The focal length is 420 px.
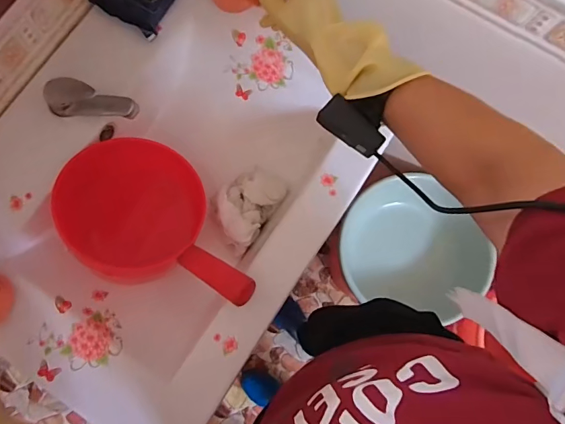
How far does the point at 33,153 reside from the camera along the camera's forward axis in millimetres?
591

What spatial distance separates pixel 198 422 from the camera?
489 mm

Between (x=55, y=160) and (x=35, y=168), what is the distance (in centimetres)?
3.4

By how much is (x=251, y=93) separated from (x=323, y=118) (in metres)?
0.224

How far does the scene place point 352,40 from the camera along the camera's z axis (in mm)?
426

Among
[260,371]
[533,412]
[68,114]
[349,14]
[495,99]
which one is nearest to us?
[533,412]

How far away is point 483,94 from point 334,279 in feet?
2.676

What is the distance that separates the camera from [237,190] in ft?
2.017

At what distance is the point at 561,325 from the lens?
221 mm

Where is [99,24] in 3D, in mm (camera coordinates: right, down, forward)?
(-255, -259, 560)

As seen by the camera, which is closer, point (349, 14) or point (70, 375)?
point (70, 375)

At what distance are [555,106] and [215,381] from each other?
2.179 feet

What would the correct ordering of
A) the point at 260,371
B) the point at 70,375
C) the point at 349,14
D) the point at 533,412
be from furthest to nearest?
the point at 260,371, the point at 349,14, the point at 70,375, the point at 533,412

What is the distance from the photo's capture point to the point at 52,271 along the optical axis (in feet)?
1.728

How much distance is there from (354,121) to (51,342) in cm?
44.1

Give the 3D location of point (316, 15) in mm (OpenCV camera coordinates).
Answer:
(34, -207, 445)

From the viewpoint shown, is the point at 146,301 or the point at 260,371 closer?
the point at 146,301

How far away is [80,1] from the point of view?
565 mm

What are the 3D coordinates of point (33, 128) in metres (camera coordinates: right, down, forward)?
(-0.367, -0.123, 0.589)

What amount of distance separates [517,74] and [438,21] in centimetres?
14.6

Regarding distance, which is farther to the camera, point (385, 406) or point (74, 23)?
point (74, 23)

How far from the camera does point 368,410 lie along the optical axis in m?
0.274

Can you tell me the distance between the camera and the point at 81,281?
1.793 feet
